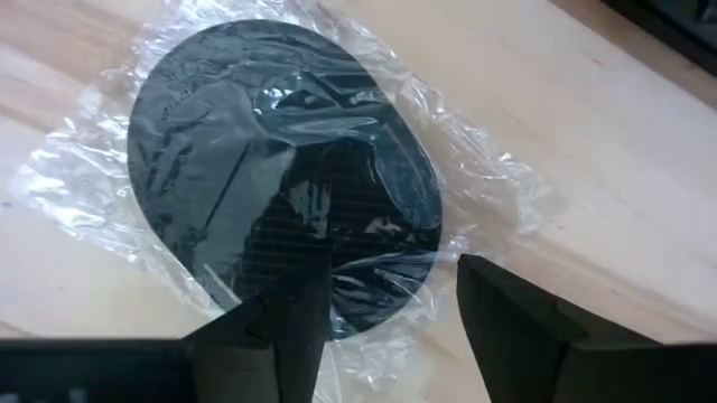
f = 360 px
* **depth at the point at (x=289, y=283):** 0.082 m.
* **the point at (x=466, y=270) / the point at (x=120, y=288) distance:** 0.095 m.
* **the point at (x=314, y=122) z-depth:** 0.095 m.
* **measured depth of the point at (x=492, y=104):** 0.096 m.
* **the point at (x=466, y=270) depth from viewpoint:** 0.097 m.
